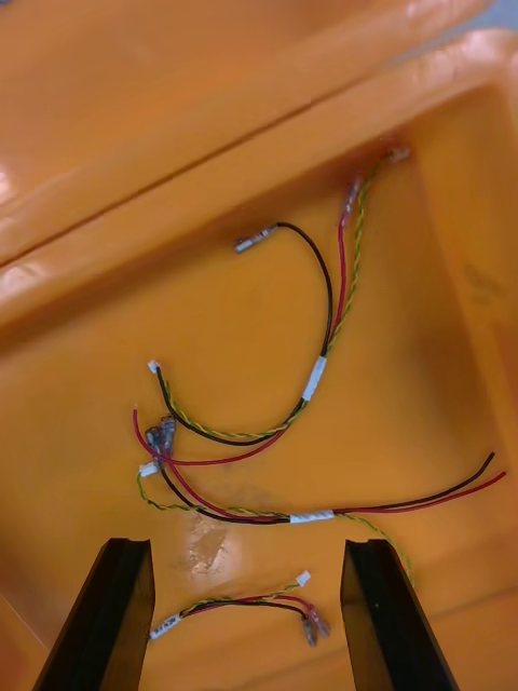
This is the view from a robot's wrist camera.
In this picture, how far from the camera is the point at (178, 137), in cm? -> 12.1cm
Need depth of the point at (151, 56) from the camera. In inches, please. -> 6.7in
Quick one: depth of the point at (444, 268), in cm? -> 20.0cm
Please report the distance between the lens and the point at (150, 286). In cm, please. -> 19.8cm
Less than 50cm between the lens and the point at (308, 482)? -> Yes
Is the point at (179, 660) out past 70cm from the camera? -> No
